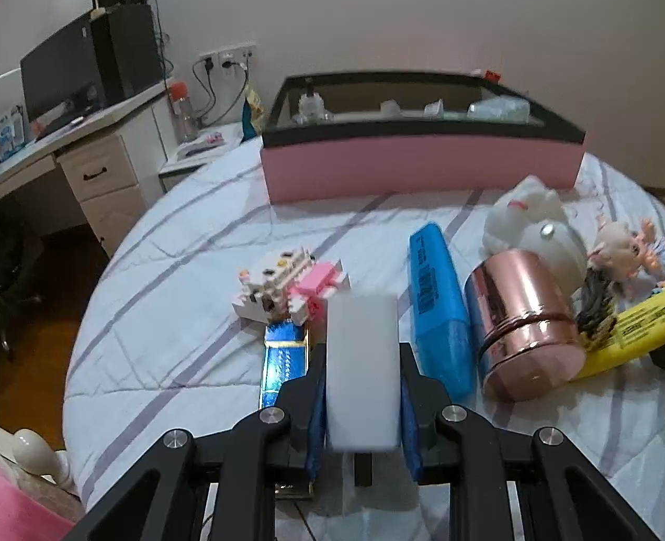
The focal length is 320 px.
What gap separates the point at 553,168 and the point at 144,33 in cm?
134.4

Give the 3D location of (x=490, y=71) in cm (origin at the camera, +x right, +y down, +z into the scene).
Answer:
(68.9, -89.9, 111.8)

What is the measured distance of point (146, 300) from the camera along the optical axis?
0.170 meters

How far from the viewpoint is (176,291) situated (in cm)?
17.4

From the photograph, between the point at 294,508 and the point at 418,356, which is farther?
the point at 418,356

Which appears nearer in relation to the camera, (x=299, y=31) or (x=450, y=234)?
(x=450, y=234)

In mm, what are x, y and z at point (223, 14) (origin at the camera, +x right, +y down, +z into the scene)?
(-458, -1000, 922)

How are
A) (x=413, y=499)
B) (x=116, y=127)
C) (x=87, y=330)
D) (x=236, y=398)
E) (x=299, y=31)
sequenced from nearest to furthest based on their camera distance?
1. (x=413, y=499)
2. (x=236, y=398)
3. (x=87, y=330)
4. (x=116, y=127)
5. (x=299, y=31)

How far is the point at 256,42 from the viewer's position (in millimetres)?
1027

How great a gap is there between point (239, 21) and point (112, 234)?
3.104 feet

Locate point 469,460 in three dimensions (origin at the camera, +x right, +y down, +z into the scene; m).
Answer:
(0.029, 0.042, 0.057)

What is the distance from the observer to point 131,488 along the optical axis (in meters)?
0.048

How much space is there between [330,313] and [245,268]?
9.6 centimetres

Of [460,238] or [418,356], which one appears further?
[460,238]

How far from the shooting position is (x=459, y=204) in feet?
0.721

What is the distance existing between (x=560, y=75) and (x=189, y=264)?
1.789 metres

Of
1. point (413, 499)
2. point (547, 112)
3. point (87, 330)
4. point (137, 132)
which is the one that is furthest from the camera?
point (137, 132)

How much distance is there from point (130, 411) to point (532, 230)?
0.217 metres

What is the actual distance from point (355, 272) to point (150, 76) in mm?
1272

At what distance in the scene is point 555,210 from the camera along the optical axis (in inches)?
5.82

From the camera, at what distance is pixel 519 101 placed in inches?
9.16

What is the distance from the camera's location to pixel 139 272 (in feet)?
0.622

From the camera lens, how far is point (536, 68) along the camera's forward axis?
3.538 feet
